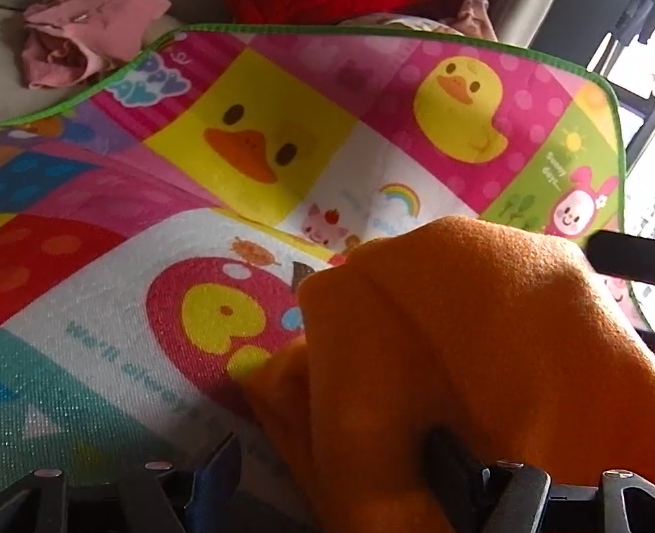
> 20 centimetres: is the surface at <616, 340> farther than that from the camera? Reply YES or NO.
NO
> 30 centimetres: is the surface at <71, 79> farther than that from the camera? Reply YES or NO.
YES
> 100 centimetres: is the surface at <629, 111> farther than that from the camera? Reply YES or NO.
YES
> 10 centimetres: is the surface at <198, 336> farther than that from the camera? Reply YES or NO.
YES
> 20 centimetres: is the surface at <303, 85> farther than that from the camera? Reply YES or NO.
YES
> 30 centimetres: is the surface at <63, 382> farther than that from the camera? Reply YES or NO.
NO
